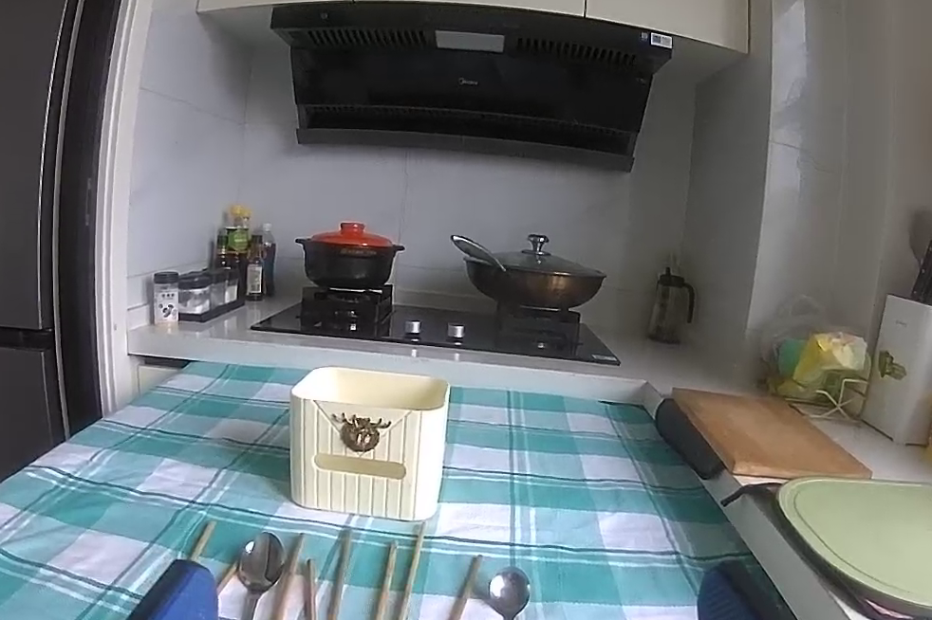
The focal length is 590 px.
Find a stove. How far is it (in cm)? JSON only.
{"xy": [325, 314], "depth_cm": 126.7}
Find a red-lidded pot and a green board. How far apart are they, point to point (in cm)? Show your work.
Red-lidded pot: pixel (351, 258), depth ≈ 124.3 cm
Green board: pixel (926, 549), depth ≈ 43.8 cm
Difference in the image plane ≈ 84.4 cm
Depth difference = 124.3 - 43.8 = 80.5 cm
Total distance = √(difference in the image plane² + depth difference²) = √(84.4² + 80.5²) = 116.6 cm
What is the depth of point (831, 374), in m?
0.879
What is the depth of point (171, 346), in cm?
106.6
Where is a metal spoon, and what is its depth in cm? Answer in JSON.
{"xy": [262, 554], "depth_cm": 48.4}
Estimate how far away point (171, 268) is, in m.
1.217
